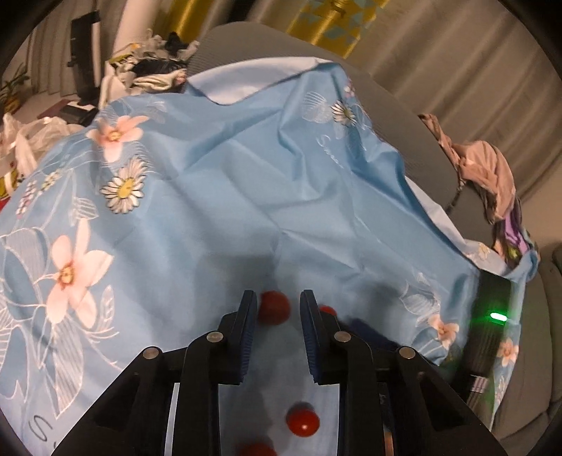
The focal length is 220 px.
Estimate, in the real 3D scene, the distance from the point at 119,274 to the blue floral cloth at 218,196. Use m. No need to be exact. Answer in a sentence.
The point at 119,274 and the blue floral cloth at 218,196 sit about 0.12 metres from each other.
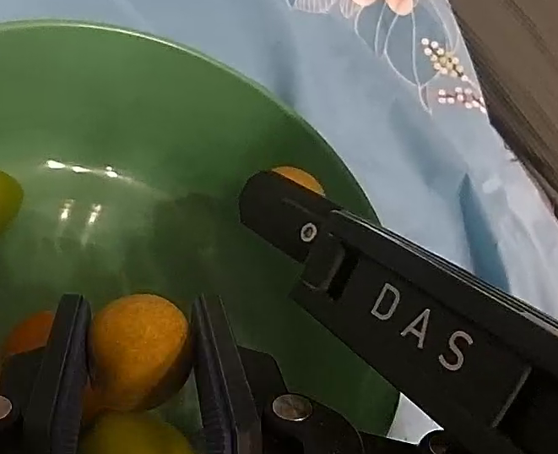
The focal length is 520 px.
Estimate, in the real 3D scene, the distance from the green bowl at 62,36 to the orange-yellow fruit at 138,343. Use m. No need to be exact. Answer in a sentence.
The green bowl at 62,36 and the orange-yellow fruit at 138,343 sit about 0.14 metres from each other.
